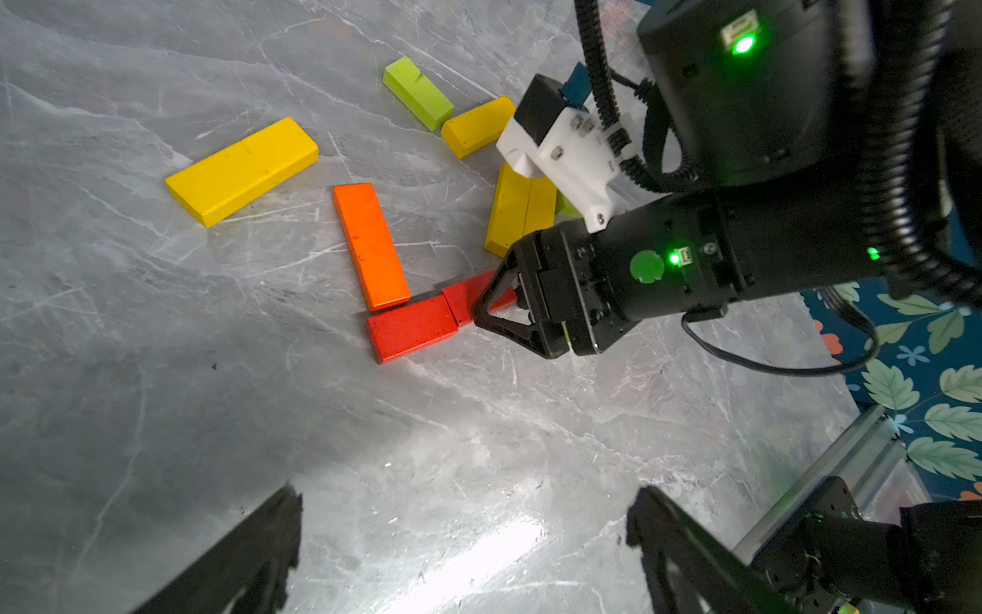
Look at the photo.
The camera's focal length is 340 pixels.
Would the gripper have to move left or right to meet the red block at [417, 325]? left
How much should the end effector move right or left, up or down, and forward or back to get to the slanted yellow block at [475, 129]? Round it. right: 0.00 meters, up: 0.08 meters, forward: 0.30 meters
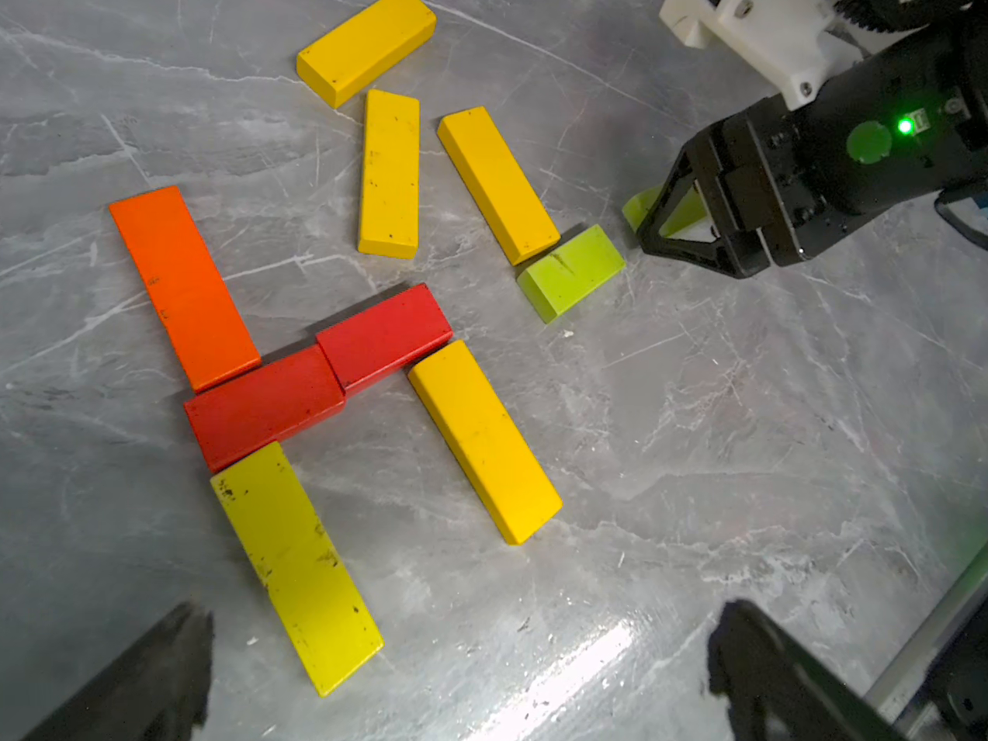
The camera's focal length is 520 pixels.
Would the gripper have to move left or right to meet the lime green block at [580, 265]? right
How much should the end effector move right or left, up or down, and forward or back to get to the orange bar at [166, 246]? Round it. left: 0.14 meters, up: 0.02 meters, forward: 0.16 meters
